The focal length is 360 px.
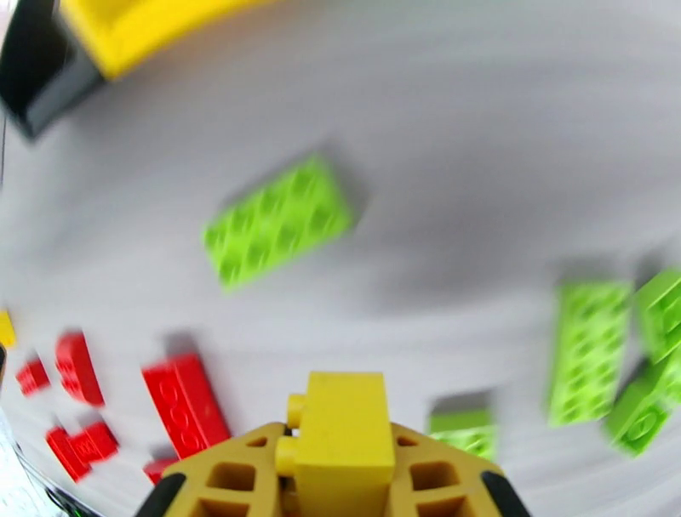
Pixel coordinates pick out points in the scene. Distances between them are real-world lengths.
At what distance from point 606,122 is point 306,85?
0.473ft

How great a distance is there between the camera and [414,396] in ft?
0.519

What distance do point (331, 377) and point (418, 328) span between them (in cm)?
8.3

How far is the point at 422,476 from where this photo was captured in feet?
0.228

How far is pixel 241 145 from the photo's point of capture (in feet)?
0.542

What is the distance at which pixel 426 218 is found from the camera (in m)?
0.147

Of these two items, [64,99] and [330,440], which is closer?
[330,440]

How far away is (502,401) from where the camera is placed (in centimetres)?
14.7

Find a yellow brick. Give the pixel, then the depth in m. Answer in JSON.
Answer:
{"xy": [345, 417], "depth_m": 0.067}

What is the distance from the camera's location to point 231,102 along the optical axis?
6.45 inches

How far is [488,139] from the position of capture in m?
0.136

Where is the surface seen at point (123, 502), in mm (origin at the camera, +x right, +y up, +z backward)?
(-228, -255, -252)

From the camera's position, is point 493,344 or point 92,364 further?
point 92,364

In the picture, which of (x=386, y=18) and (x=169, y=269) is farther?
(x=169, y=269)

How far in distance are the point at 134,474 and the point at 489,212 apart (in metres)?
0.334

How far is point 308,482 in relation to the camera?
5.8 cm

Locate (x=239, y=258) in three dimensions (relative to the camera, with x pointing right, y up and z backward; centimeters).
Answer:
(-4.2, 0.2, -15.1)

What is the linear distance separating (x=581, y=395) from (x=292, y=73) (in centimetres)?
19.9
